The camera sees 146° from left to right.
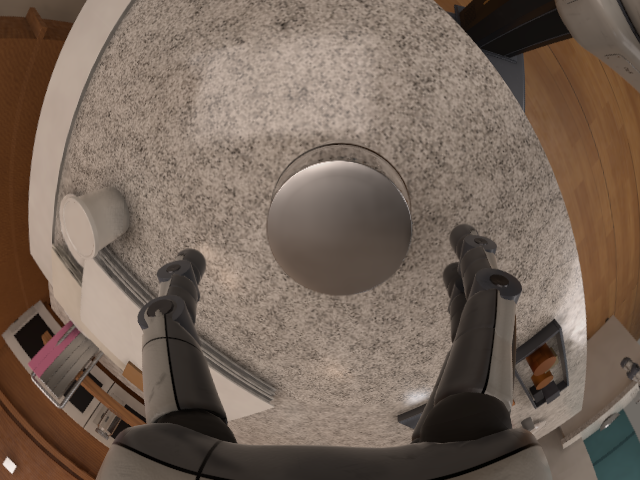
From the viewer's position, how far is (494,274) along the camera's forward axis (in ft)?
0.227

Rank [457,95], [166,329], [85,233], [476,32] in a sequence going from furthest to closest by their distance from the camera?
[476,32], [85,233], [457,95], [166,329]

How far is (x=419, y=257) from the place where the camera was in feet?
1.032

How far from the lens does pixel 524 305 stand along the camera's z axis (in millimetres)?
330

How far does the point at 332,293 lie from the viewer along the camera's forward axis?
0.516 ft

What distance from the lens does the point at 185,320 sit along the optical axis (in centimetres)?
7.7

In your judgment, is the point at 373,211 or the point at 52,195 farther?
the point at 52,195

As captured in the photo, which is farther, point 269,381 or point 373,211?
point 269,381

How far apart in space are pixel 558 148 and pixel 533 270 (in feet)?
4.577

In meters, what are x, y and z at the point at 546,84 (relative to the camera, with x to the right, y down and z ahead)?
(1.294, -0.888, 0.808)

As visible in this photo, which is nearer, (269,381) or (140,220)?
(140,220)

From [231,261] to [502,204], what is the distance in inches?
15.25

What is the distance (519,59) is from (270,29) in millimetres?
1127

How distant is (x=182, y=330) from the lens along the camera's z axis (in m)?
0.069

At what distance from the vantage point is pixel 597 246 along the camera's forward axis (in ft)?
3.677

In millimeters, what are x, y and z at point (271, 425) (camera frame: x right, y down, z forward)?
(-139, 533, 574)

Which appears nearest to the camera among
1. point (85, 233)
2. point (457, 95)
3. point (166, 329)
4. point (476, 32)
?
point (166, 329)

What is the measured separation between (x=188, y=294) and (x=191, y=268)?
0.019 meters

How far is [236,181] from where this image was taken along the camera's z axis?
298 millimetres

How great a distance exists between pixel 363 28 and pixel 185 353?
1.048 ft

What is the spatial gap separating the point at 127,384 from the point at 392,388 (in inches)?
37.97

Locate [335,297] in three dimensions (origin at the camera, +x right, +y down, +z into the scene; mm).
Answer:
(22, 83, 354)

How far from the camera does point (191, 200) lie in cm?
31.5
